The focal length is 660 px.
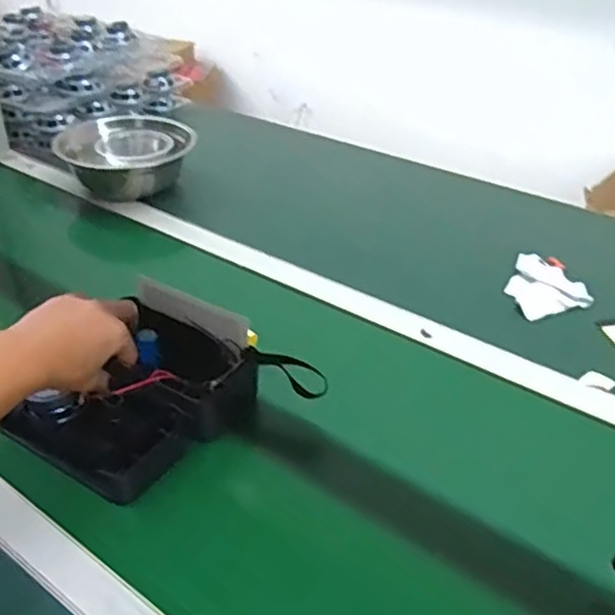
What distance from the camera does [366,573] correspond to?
66.4 cm

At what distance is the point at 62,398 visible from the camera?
1.908 feet

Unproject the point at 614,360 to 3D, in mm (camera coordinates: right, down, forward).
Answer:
(320, 57, 732)

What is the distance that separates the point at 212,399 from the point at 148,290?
5.78 inches

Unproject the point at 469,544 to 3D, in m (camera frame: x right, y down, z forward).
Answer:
(0.156, 0.231, 0.650)

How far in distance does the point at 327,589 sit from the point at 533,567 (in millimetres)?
197

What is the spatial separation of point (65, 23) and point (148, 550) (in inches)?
43.87

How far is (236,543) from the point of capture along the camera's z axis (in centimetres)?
66.3

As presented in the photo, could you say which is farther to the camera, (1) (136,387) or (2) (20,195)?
(2) (20,195)

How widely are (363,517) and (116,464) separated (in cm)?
27.0

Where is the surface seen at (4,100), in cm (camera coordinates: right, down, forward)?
(-51.9, -35.4, 111.8)

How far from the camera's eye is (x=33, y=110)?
114.0 cm

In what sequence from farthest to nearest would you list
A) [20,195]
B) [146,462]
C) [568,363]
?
[20,195]
[568,363]
[146,462]

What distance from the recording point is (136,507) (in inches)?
24.94

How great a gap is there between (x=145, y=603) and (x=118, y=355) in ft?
0.731

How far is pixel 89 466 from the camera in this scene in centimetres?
52.2

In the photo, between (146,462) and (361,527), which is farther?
(361,527)

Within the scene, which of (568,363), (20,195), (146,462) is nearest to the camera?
(146,462)

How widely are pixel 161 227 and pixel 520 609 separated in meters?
0.659

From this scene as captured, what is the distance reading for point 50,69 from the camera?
3.677ft

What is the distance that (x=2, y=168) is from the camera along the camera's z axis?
1.119m

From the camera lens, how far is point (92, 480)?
0.526m

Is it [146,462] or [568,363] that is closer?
[146,462]
